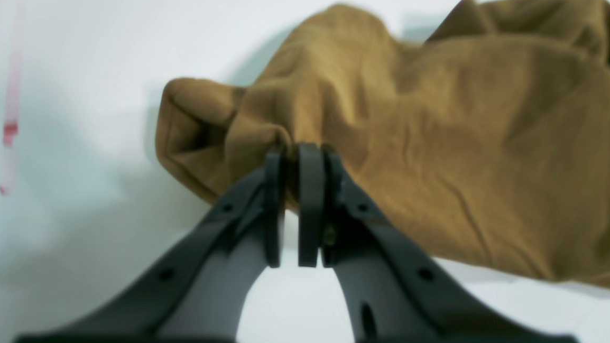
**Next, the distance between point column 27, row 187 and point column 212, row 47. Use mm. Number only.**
147

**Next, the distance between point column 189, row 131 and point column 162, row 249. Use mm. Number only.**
70

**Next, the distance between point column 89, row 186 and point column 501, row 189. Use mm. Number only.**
243

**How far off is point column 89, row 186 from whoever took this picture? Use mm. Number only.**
173

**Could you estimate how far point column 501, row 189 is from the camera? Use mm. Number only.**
161

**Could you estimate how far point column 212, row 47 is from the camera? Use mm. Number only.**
198

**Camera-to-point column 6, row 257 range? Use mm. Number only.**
162

